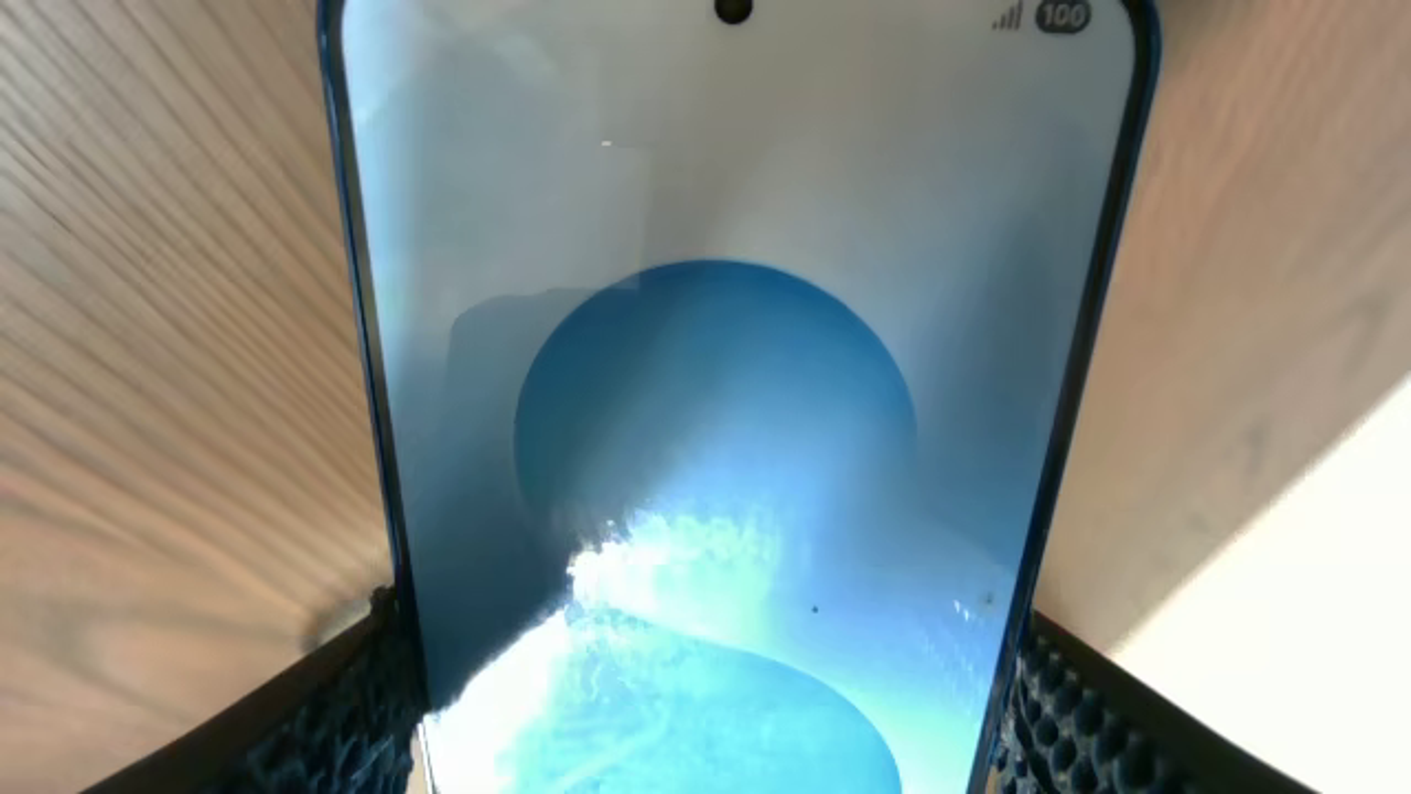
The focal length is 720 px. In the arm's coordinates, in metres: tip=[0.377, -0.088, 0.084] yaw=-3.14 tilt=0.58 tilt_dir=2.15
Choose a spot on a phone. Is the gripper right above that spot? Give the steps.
Phone: pixel (733, 219)
Going straight down, the gripper lands at: (703, 651)
Offset right in the image ~ 0.012 m
Offset up in the image ~ 0.050 m
Image right, in the arm's axes = (cos(yaw), sin(yaw)) = (cos(-3.14), sin(-3.14)) = (-1.000, -0.002)
Image up, in the arm's axes = (-sin(yaw), cos(yaw)) = (0.002, -1.000)
Move = offset right * image right + offset up * image up = 0.012 * (-1.000, -0.002) + 0.050 * (0.002, -1.000) = (-0.012, -0.050) m
Goal = tip + move = (0.377, -0.088) + (-0.012, -0.050) = (0.365, -0.138) m
Distance to move = sqrt((-0.012)**2 + (-0.050)**2) = 0.051 m
Lined up (within 0.02 m)? 0.051 >= 0.02, so no
